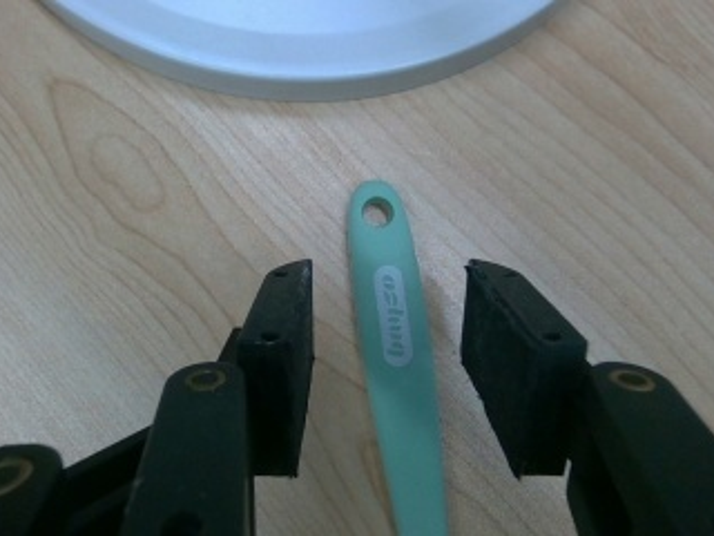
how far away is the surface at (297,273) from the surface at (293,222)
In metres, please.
Around 0.037 m.
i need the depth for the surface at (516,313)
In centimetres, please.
7.8 cm or so.
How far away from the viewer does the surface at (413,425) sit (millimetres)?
Its depth is about 120 mm.
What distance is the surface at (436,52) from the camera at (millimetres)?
I'd say 123 mm.
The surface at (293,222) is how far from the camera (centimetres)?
Approximately 12.8 cm.
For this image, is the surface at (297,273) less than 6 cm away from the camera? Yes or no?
no
